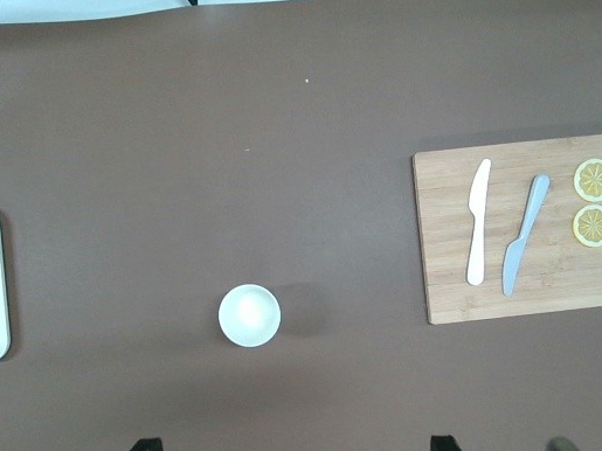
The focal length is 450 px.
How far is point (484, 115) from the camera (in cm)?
63.0
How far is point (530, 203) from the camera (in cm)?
61.5
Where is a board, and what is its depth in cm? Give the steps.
Pixel: (538, 242)
Edge pixels: (529, 141), (547, 312)
Span in pixels = sqrt((547 - 529)**2 + (312 - 141)**2) = 172 px
Actual span ~ 23.7 cm
Depth = focal length * actual span / span in pixels = 450 * 23.7 / 172 = 62.0 cm
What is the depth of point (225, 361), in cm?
63.6
